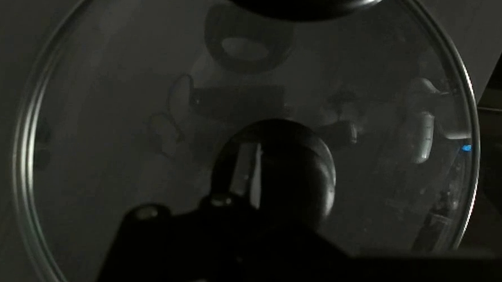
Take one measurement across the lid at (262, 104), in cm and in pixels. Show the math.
Physical size ~ 24.6 cm
Edges: (15, 146), (464, 70)
Size in the image = sqrt((464 - 15)**2 + (146 - 70)**2) = 455 px
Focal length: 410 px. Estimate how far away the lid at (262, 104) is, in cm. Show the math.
Depth = focal length * physical size / size in the image = 410 * 24.6 / 455 = 22.2 cm
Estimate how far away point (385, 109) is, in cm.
24.3
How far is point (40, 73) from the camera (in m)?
0.210
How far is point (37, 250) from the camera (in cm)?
21.3
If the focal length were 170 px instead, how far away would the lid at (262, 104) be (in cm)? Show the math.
Depth = focal length * physical size / size in the image = 170 * 24.6 / 455 = 9.2 cm
